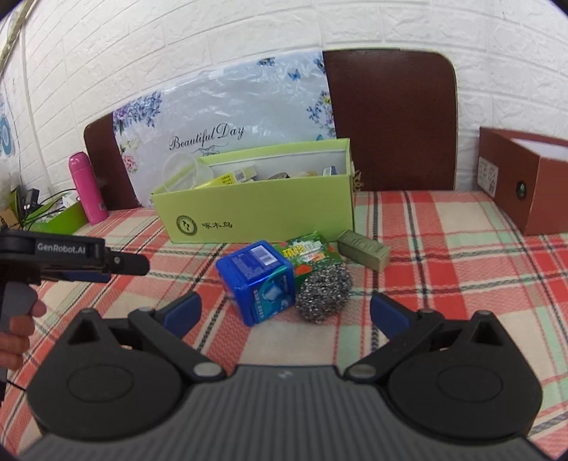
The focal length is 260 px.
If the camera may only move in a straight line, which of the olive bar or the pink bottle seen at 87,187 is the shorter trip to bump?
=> The olive bar
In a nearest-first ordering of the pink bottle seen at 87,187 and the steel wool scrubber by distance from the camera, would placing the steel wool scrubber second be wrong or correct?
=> Wrong
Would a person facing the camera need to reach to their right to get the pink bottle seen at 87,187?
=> Yes
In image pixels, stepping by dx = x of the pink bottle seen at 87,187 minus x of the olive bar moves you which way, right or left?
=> Left
